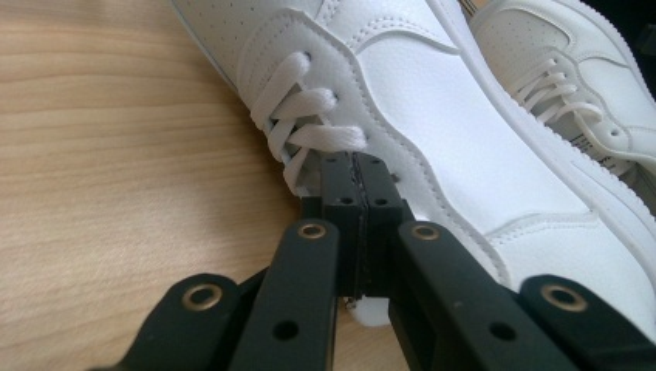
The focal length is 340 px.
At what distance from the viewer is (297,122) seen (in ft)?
0.441

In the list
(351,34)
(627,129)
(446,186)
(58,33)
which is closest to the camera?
(446,186)

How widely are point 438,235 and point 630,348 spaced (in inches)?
1.39

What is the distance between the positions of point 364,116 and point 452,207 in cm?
4.1

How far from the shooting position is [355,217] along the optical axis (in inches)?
3.34

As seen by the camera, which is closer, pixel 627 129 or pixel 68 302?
pixel 68 302

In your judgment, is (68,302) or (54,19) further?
(54,19)

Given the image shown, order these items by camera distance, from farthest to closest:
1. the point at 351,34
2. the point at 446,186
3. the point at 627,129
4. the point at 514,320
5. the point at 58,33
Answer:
the point at 627,129, the point at 58,33, the point at 351,34, the point at 446,186, the point at 514,320

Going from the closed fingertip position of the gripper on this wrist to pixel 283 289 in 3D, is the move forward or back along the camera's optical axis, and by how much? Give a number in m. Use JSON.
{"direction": "back", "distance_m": 0.048}

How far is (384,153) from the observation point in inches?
4.49

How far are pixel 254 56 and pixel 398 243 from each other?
0.106 m

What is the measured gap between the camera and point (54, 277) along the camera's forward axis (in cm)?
10.8

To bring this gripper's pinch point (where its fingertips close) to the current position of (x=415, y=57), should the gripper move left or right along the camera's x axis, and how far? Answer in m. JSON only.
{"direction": "right", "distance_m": 0.030}

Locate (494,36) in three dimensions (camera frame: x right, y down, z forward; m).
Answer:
(0.163, -0.147, 0.327)

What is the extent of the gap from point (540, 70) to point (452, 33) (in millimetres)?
215

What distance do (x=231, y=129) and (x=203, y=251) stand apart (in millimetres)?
67

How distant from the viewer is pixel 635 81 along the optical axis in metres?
0.283

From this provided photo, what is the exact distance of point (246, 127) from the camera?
0.585 feet

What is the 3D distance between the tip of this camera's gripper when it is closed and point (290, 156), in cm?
4.4

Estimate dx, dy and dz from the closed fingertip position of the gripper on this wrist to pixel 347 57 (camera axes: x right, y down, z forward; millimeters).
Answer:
(3, -43, 18)

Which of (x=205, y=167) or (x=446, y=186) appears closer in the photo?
(x=446, y=186)

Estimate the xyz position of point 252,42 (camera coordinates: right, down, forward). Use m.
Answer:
(-0.031, -0.060, 0.140)

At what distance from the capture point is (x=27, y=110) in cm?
12.9

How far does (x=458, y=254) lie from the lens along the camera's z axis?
0.226ft

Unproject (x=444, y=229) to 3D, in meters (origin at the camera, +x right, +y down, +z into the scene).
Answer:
(0.027, 0.010, 0.078)

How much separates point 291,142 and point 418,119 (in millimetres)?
51

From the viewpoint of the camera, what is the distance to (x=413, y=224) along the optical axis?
0.079 metres
